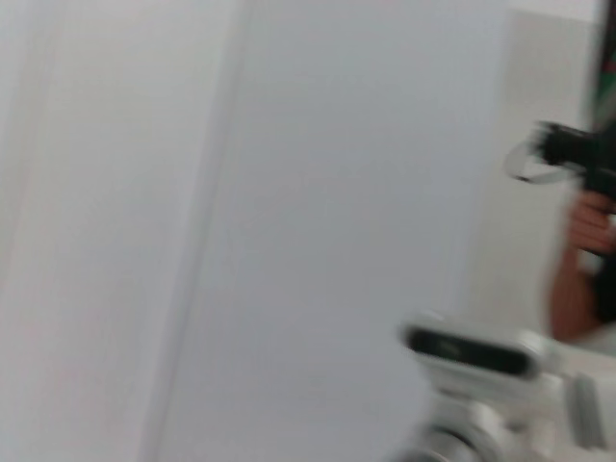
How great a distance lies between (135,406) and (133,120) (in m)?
0.376

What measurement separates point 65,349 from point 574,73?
1.594 meters

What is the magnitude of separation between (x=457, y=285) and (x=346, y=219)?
17.2 centimetres

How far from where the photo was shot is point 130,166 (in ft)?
2.070

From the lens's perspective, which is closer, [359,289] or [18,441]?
[18,441]

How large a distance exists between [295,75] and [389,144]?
164mm

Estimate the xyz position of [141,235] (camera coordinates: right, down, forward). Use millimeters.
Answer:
(-187, 2, 685)

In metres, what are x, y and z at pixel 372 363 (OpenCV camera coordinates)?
(0.095, 0.172, 0.780)

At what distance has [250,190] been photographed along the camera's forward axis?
81.6cm

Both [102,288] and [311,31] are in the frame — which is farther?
[311,31]

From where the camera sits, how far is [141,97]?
2.042 ft

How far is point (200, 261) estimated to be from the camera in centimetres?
81.0

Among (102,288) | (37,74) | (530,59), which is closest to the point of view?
(37,74)

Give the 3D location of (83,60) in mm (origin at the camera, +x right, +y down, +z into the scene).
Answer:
(-190, -152, 516)

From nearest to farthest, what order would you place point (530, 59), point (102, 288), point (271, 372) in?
point (102, 288)
point (271, 372)
point (530, 59)

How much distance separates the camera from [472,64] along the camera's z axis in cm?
82.3

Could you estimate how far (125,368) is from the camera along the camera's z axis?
28.15 inches

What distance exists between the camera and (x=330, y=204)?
80.9 cm

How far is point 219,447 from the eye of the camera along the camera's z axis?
2.569ft

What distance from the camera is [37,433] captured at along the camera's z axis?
560 millimetres

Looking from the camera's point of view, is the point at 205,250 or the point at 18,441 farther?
the point at 205,250

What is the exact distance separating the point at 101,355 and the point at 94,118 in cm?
26.4

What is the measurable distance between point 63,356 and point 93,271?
0.087 m
